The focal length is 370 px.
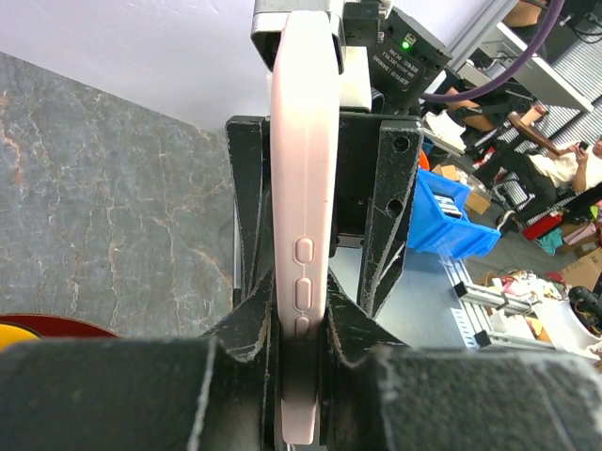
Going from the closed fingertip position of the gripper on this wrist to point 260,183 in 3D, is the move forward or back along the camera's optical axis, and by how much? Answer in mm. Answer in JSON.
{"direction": "forward", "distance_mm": 52}

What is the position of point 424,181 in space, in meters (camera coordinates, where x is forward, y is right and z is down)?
(0.774, 0.249, -0.095)

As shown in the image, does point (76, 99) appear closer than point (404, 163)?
No

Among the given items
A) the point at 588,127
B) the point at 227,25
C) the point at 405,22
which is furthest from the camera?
the point at 588,127

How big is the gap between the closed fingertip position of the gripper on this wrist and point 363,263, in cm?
5.1

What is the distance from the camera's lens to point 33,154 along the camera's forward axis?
1.519ft

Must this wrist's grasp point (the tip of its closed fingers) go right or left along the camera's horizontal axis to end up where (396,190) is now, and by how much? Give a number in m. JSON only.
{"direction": "right", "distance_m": 0.047}

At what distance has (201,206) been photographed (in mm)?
562

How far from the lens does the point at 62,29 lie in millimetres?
568

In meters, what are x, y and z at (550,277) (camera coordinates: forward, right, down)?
(2.855, 1.911, 0.399)

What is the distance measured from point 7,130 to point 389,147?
0.52 m

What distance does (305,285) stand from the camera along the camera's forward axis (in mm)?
82

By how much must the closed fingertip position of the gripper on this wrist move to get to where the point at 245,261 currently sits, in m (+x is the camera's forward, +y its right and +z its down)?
(0.052, -0.031, 0.001)

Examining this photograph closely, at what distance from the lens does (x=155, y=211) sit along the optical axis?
510 millimetres

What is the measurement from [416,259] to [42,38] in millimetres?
772

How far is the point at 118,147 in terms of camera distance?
54.6cm

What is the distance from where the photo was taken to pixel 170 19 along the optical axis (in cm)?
58.1

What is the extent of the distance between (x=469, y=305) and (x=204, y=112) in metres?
0.68

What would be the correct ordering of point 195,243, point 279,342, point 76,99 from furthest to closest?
1. point 76,99
2. point 195,243
3. point 279,342

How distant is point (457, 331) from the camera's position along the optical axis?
2.304 feet

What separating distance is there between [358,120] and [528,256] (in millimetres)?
3748

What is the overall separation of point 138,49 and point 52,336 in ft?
1.57

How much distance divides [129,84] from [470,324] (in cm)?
78.9

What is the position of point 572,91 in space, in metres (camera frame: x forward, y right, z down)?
(0.841, 0.613, -0.312)

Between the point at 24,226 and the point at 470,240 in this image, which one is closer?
the point at 24,226

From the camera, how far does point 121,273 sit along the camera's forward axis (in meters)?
0.43

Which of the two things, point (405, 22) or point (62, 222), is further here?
point (62, 222)
